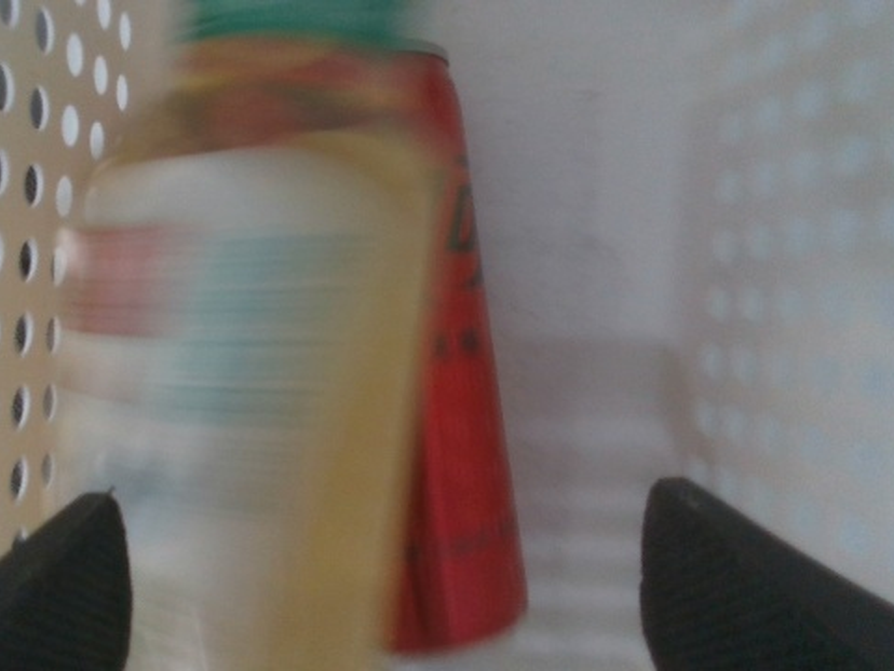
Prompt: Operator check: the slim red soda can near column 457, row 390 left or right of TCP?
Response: From what I can see, right.

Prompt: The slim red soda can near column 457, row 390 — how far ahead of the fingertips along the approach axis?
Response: Approx. 8.4 centimeters.

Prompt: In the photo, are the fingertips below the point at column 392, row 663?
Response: No.

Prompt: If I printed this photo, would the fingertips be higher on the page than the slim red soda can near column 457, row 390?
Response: No.

